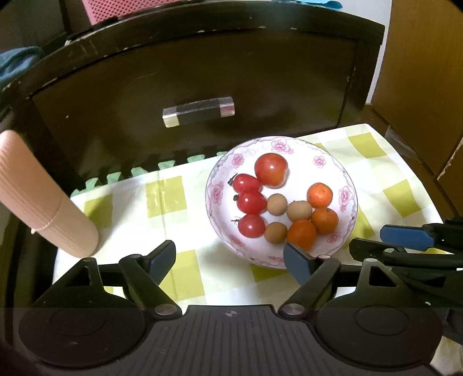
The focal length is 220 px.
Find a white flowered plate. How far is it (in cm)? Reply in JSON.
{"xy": [311, 165], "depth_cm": 28.4}
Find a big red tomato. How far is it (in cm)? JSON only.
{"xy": [270, 167], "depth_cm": 25.4}
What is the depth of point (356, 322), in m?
0.048
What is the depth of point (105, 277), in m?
0.085
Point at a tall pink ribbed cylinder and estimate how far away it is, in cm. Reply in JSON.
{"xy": [49, 200], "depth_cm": 15.8}
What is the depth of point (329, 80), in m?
0.254
